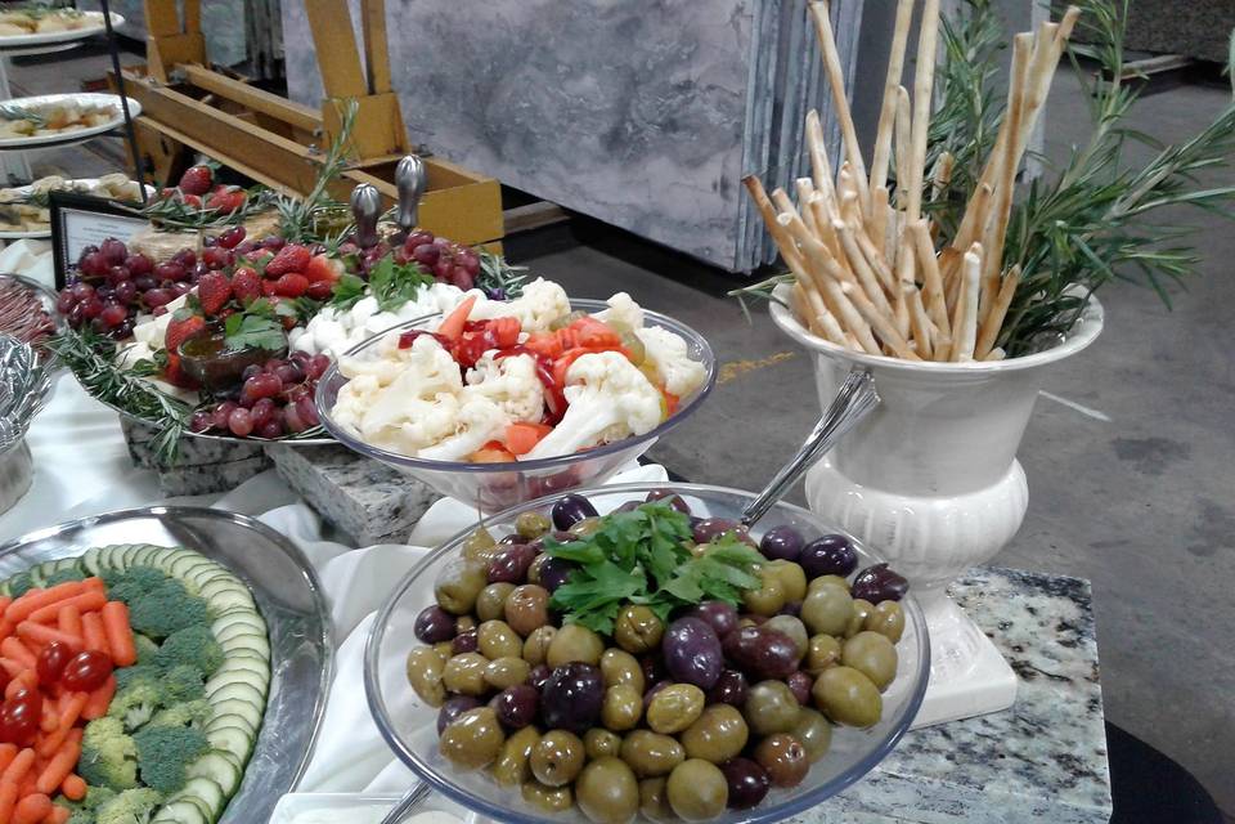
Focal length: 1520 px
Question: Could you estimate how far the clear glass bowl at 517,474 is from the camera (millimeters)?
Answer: 1098 millimeters

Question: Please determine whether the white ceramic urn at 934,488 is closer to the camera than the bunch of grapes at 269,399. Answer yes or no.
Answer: Yes

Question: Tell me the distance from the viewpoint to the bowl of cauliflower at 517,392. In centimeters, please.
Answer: 112.1 centimeters

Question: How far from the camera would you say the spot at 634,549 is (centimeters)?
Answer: 89.1 centimeters

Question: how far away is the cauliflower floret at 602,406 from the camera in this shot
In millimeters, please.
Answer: 1109 millimeters

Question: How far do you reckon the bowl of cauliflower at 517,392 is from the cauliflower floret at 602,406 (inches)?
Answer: 2.6 inches

